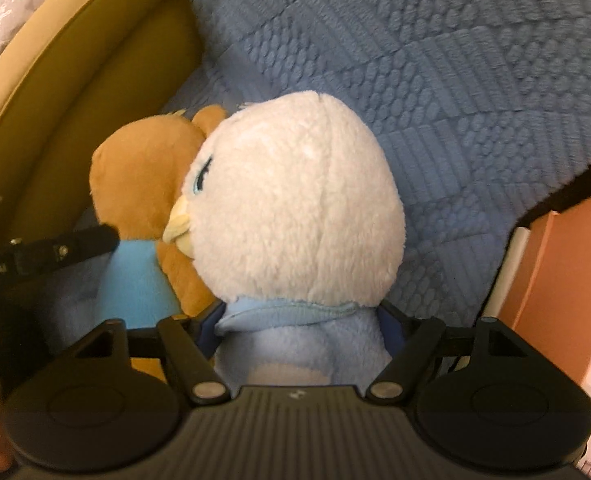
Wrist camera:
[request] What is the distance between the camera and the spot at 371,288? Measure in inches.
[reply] 4.3in
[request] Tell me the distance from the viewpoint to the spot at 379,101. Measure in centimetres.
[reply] 23.2cm
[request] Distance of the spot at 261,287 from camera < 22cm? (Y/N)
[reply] Y
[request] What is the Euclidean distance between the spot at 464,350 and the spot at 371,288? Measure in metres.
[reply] 0.042m
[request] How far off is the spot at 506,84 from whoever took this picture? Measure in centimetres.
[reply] 14.0cm
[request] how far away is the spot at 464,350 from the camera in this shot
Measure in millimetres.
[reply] 80mm
